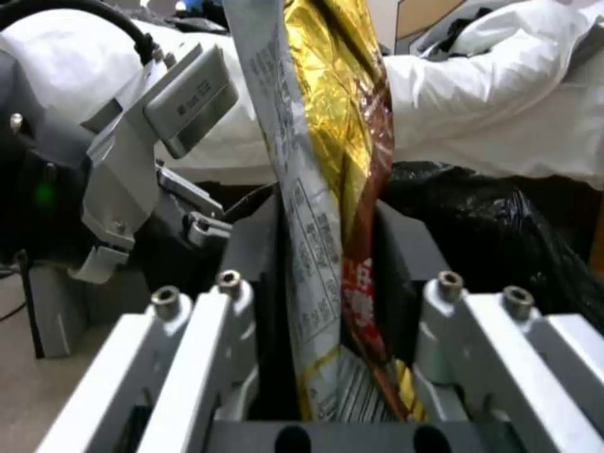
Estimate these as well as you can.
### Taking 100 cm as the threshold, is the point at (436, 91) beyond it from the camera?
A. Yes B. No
B

